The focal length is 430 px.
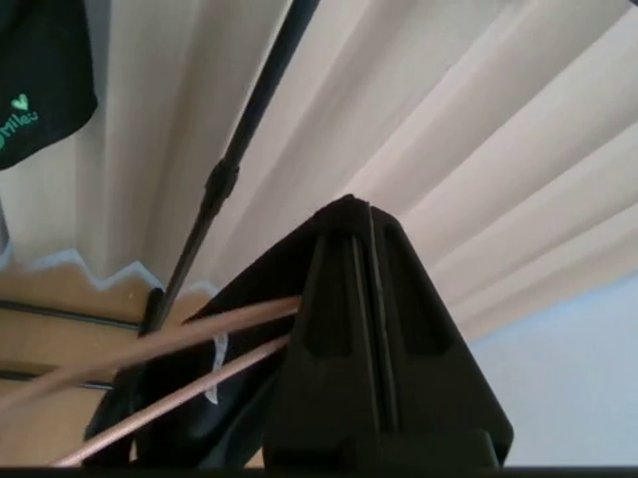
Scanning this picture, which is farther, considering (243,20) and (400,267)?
(243,20)

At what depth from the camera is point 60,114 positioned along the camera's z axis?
64.7 cm

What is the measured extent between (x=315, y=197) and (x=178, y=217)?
317mm

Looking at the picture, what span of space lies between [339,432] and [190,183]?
0.842 m

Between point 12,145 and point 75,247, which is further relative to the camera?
point 75,247

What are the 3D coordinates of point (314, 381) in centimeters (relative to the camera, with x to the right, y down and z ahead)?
(-0.1, 2.6, 7.8)

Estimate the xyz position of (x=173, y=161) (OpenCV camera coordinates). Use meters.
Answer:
(-0.289, -0.154, 0.863)

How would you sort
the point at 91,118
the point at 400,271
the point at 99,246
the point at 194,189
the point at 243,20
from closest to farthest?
the point at 400,271 → the point at 243,20 → the point at 91,118 → the point at 194,189 → the point at 99,246

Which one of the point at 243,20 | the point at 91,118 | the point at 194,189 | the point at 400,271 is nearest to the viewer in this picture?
the point at 400,271

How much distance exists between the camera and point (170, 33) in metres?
0.615

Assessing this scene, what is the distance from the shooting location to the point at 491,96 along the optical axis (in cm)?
65.9

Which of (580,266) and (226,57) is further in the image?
(580,266)

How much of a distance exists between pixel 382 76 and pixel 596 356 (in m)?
0.910

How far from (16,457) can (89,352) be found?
0.837ft

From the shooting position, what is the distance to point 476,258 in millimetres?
1056

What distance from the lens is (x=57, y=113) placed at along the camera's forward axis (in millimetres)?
642

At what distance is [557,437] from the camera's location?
1095 mm

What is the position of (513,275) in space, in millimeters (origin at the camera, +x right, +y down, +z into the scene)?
(509, 96, 1115)

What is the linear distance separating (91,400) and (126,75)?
31.35 inches

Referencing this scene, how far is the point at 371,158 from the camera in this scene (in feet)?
2.423

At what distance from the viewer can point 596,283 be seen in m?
1.084

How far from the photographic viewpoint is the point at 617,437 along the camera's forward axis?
0.967 meters

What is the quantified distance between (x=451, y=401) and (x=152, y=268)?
122.9 centimetres
